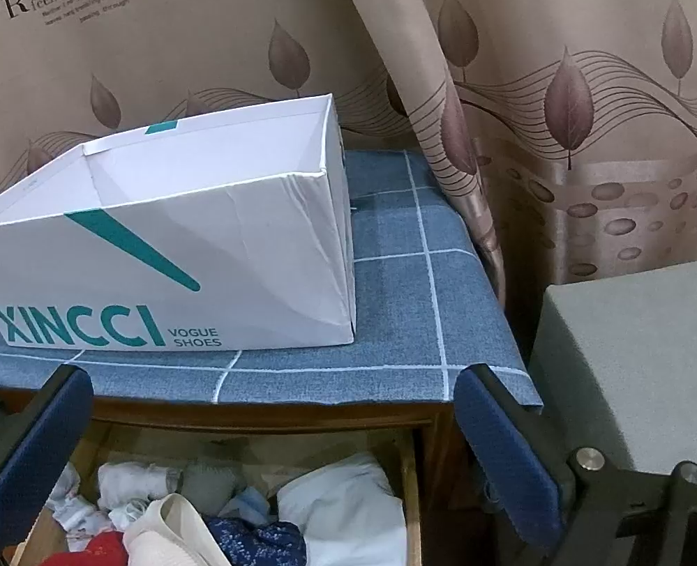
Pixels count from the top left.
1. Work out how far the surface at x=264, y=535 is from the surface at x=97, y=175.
419 mm.
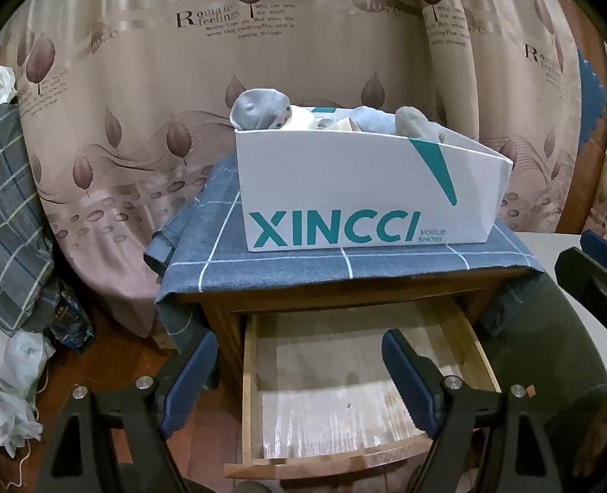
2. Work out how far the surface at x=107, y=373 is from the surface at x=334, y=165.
858 mm.
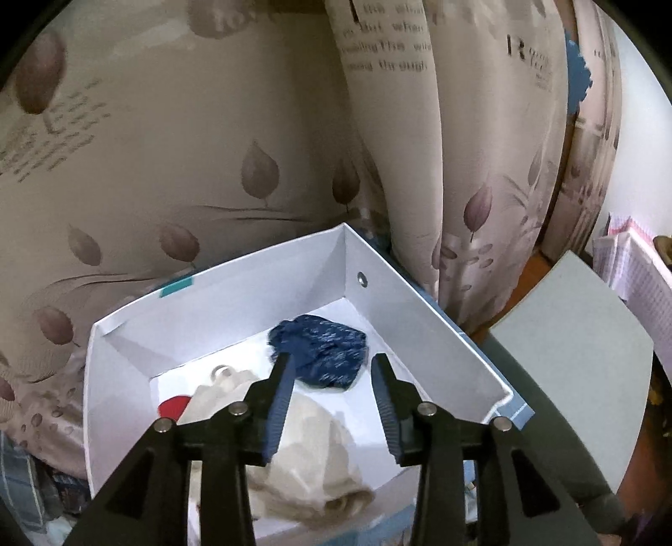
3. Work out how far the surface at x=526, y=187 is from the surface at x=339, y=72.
388 mm.
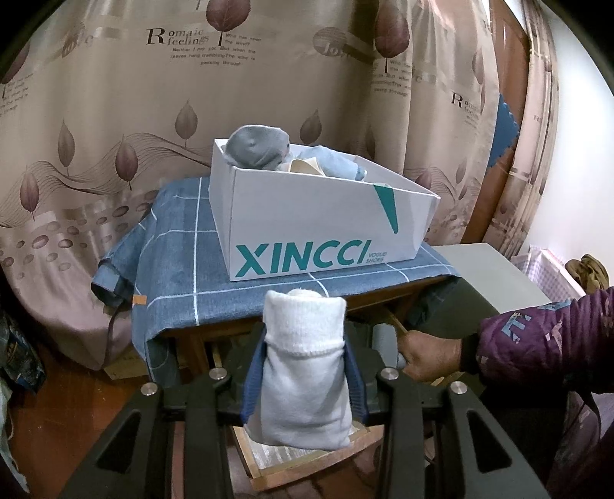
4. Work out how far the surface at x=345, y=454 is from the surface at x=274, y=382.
185 mm.
